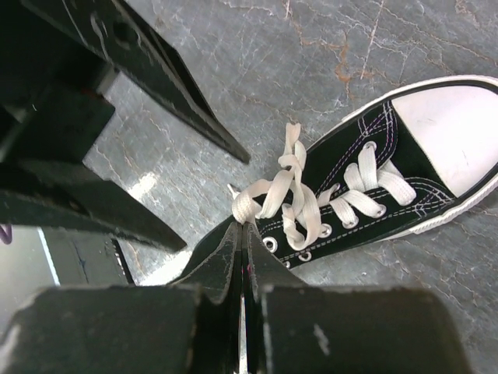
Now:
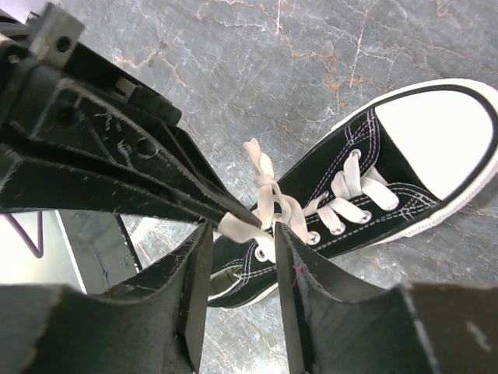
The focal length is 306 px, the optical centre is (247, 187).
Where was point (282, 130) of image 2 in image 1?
[287, 120]
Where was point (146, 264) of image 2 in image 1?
[129, 255]
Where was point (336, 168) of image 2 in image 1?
[348, 160]
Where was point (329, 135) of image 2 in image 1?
[340, 127]
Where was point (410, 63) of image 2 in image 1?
[425, 58]
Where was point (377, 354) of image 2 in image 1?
on the gripper
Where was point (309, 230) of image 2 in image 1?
[322, 222]
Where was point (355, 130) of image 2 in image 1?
[370, 122]
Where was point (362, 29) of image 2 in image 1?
[377, 20]
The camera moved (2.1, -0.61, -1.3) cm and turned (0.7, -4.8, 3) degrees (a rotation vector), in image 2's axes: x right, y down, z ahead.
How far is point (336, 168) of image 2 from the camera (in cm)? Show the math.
Same point in image 1: (348, 160)
Lens distortion: small
Without the rotation = (348, 160) rotated by (-0.7, 4.8, -3) degrees = (376, 157)
Shift in x = 376 - 336 = 40 px
Pixels from centre = 376 - 247 = 129 px
Depth = (focal length * move right - pixels from centre * move ahead) / shift = (306 * 2.1 - 129 * (-1.3)) / 40 = (642.6 - (-167.7)) / 40 = 810.3 / 40 = 20.3 cm
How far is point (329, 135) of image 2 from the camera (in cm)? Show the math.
Same point in image 1: (340, 127)
Lens distortion: small
Without the rotation = (340, 127) rotated by (-0.7, 4.8, -3) degrees = (365, 124)
Shift in x = 365 - 329 = 36 px
Pixels from centre = 365 - 247 = 118 px
Depth = (focal length * move right - pixels from centre * move ahead) / shift = (306 * 2.1 - 118 * (-1.3)) / 36 = (642.6 - (-153.4)) / 36 = 796 / 36 = 22.1 cm
